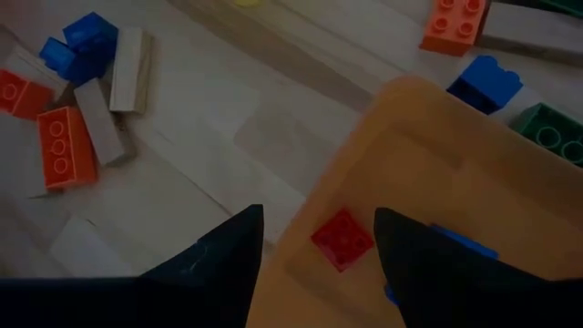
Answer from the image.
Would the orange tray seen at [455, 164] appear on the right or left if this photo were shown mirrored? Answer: left
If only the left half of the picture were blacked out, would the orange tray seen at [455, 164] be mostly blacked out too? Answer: no
